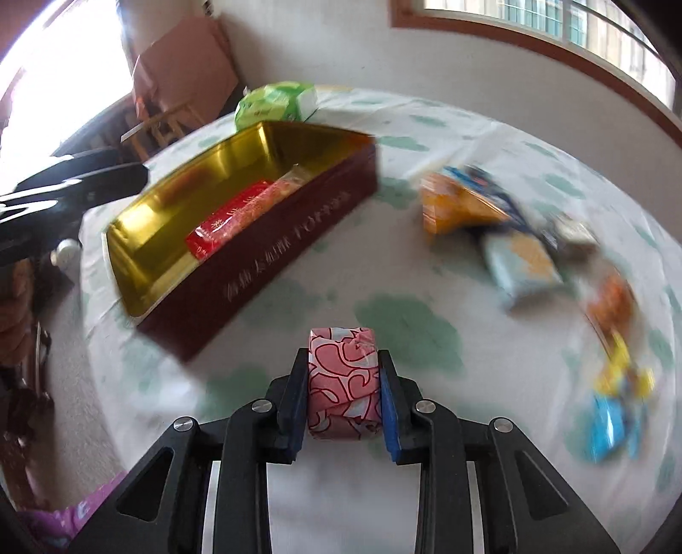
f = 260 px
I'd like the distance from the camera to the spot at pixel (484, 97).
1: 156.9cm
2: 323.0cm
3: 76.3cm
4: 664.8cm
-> 3: 76.3cm
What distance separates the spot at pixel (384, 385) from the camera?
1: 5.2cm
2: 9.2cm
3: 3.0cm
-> 2: 9.2cm
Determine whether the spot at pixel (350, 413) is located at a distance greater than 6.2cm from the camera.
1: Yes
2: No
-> 1: Yes
